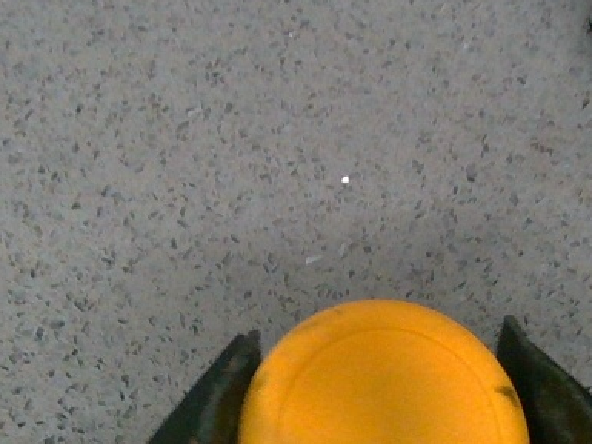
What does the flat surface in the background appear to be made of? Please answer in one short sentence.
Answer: The surface appears to be made of speckled stone or a similar composite.
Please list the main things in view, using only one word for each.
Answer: Surface, gripper, disc, speck
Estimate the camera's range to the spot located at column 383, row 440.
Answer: Roughly 3.0 inches.
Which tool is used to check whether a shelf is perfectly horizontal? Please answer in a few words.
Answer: A spirit level
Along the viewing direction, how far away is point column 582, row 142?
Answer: Roughly 7.2 inches.
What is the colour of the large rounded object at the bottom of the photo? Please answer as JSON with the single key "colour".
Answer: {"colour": "orange"}
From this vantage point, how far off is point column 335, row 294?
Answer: Roughly 6.5 inches.
